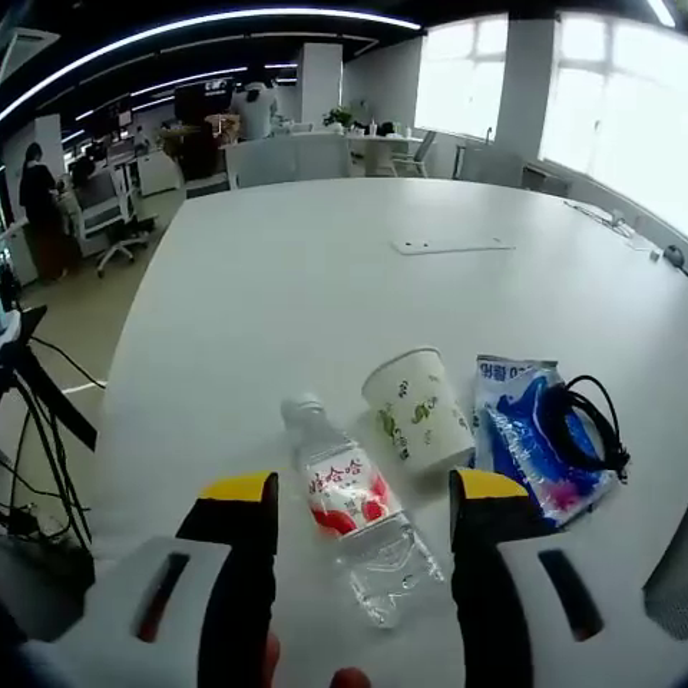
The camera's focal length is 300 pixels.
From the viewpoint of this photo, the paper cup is 8.0 in away.
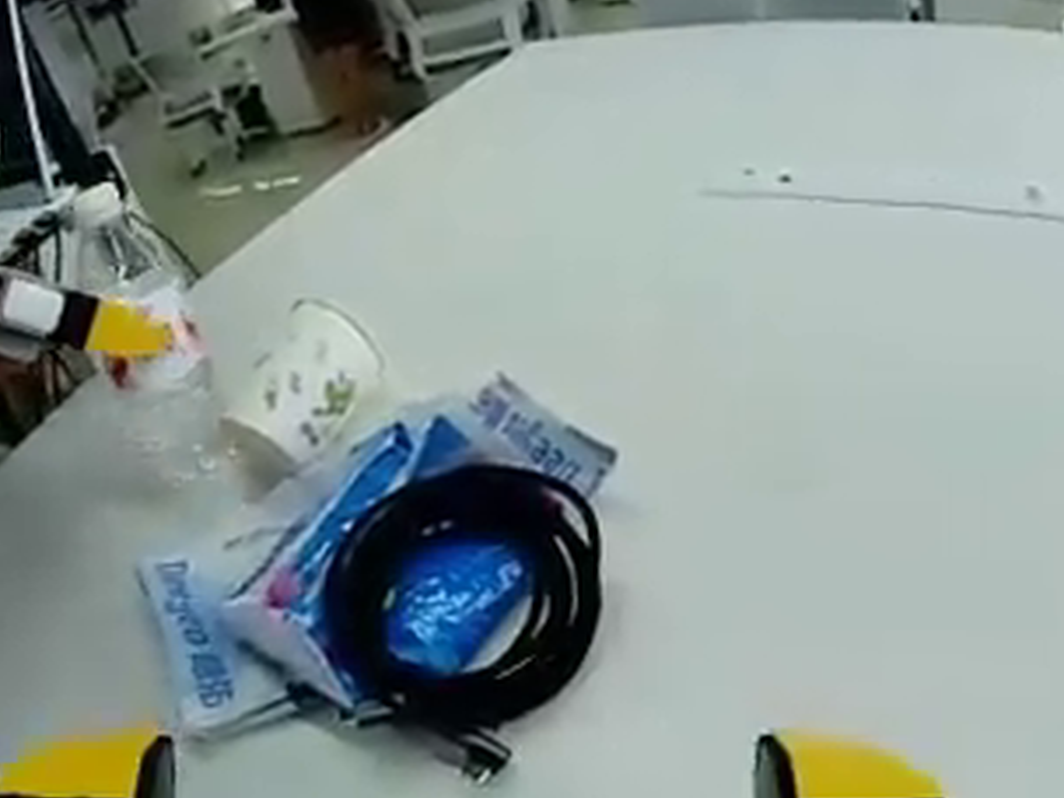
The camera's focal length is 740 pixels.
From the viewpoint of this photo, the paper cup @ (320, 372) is 15.0 in away.
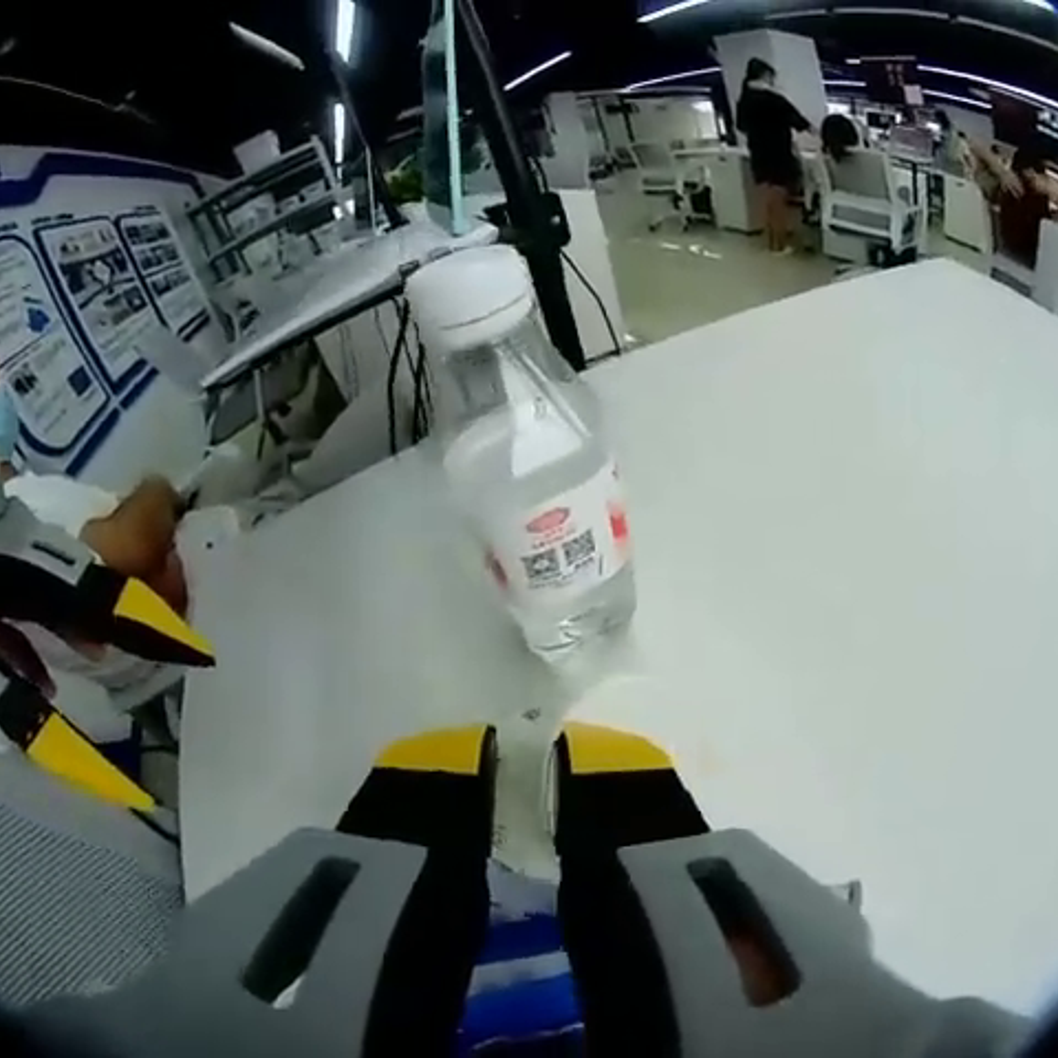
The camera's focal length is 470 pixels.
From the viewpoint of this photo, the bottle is 5.1 in away.
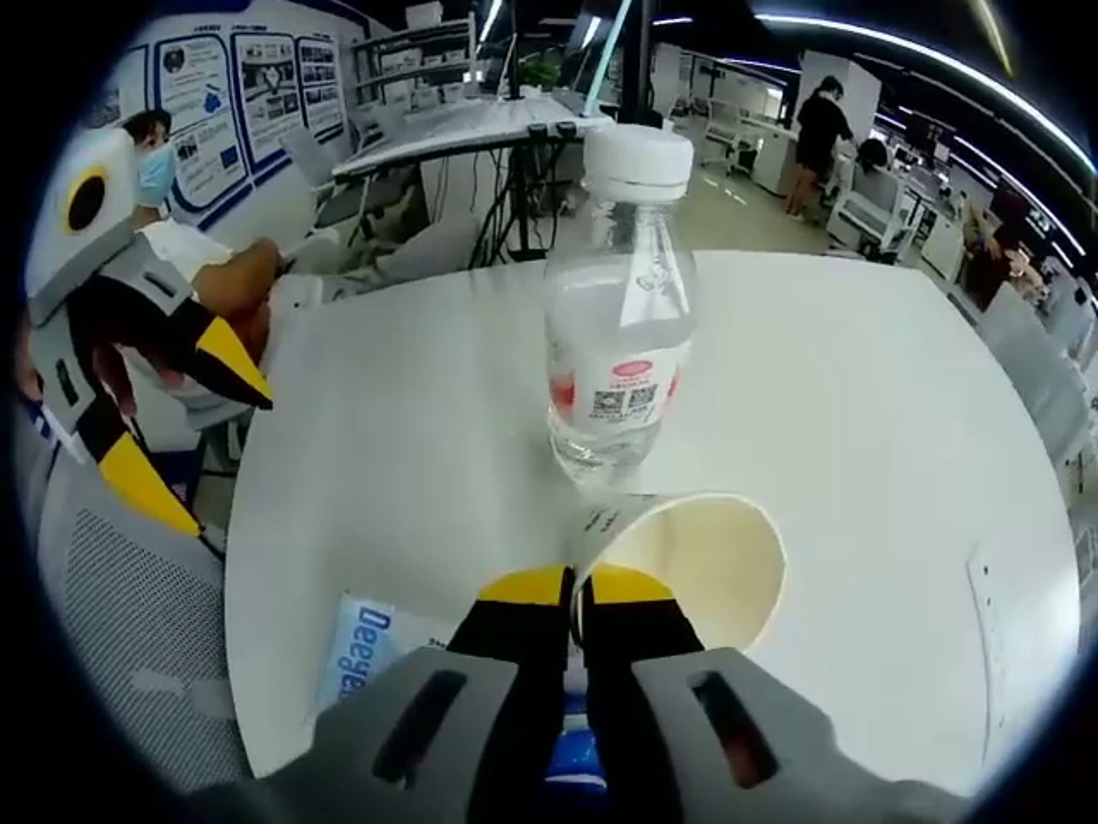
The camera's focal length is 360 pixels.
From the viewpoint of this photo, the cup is 4.2 in away.
